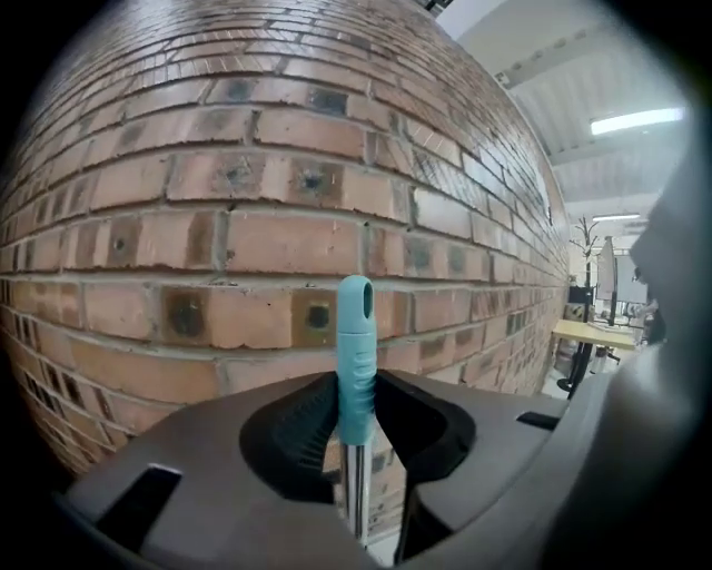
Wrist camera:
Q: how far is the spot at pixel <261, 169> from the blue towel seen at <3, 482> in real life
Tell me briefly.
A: I don't see any blue towel in this image.
